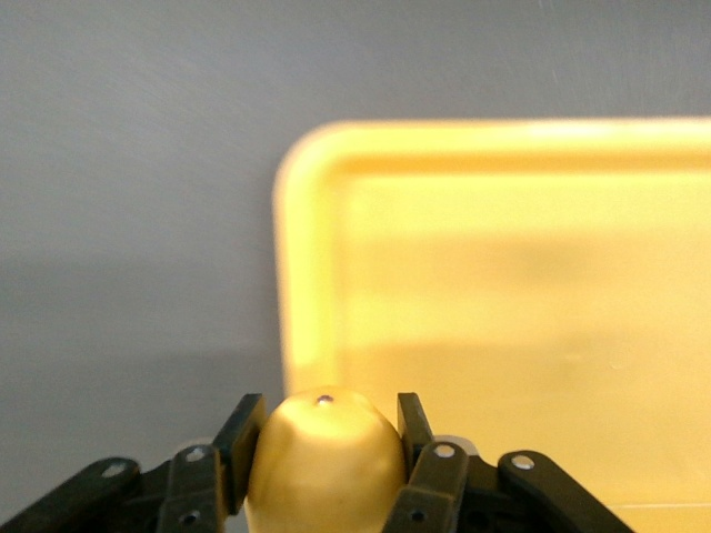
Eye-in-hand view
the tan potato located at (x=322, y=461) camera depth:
14.0 centimetres
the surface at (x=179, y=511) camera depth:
8.7 centimetres
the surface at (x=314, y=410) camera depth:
15.5 centimetres
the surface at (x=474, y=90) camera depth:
22.6 centimetres
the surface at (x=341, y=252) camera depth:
24.0 centimetres
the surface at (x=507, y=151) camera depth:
21.4 centimetres
